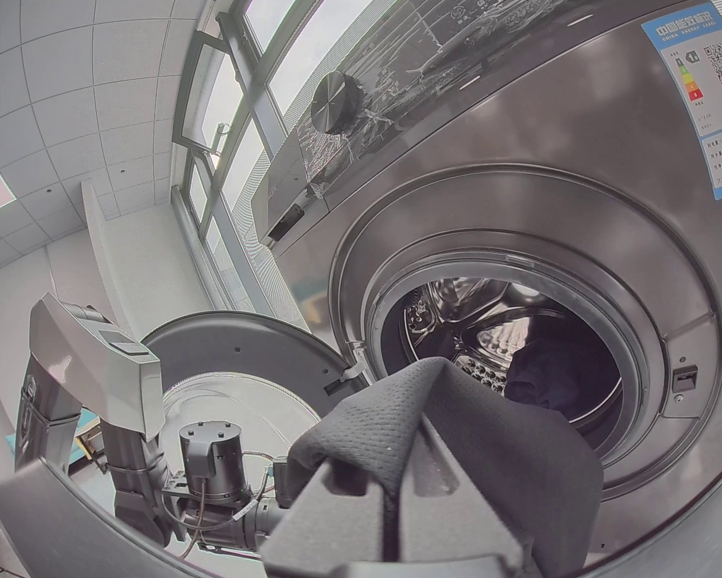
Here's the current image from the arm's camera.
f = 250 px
what is distance of pixel (x=191, y=379) to the camera Approximately 32.1 centimeters.
what is distance of pixel (x=303, y=200) to the camera Approximately 29.5 centimeters.
what is distance of pixel (x=511, y=189) to the camera Approximately 14.7 centimeters.
what is distance of pixel (x=320, y=54) to the camera Approximately 101.1 centimeters.
what is distance of pixel (x=533, y=191) to the camera Approximately 13.7 centimeters.
